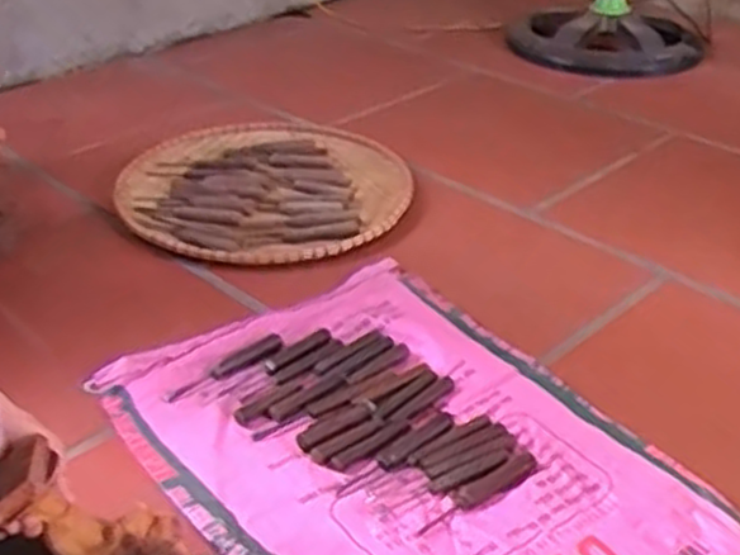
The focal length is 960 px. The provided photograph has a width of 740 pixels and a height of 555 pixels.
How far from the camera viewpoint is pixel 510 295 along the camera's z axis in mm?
1568

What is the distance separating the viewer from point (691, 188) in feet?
5.595

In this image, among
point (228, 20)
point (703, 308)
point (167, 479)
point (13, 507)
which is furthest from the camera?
point (228, 20)

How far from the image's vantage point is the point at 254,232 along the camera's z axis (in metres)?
1.480

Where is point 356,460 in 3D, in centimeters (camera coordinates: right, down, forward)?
(-1.5, 20.7, 109.0)

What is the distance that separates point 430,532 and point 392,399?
0.208 metres

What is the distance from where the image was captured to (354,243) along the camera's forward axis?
4.830 ft

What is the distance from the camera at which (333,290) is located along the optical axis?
1.369m

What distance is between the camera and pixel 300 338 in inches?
49.57

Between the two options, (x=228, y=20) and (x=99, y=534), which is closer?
(x=99, y=534)

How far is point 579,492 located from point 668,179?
2.778 feet

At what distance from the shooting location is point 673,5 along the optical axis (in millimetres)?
2619

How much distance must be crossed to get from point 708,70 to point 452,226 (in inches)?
41.77

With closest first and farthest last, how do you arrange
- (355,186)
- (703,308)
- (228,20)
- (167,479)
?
(167,479), (703,308), (355,186), (228,20)

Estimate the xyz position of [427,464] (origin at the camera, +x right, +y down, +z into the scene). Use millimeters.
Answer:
(65, 210, 1085)

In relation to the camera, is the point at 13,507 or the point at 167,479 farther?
the point at 167,479

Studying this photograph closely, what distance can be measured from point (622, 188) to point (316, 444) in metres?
0.879

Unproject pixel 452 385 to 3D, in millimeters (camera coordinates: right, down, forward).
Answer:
(104, 135, 1206)

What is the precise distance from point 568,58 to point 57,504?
1802 millimetres

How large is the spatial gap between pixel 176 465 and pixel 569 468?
438mm

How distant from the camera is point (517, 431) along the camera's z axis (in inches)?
44.88

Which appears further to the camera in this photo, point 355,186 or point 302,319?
point 355,186

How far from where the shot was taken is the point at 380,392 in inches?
46.62
